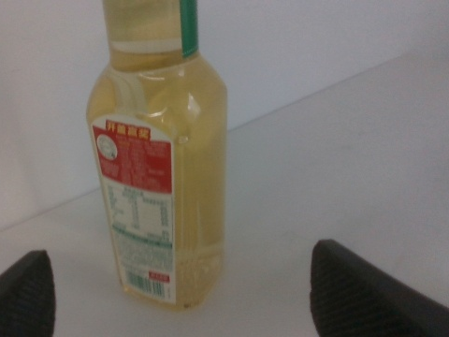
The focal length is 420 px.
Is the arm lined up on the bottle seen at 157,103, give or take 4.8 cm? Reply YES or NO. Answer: YES
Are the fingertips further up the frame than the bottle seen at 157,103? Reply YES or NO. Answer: NO.
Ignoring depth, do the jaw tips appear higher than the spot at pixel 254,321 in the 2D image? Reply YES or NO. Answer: YES.
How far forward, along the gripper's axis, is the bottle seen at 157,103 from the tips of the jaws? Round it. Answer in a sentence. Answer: Counting only the direction the gripper points, the bottle seen at 157,103 is ahead of the jaw tips by 3 in.
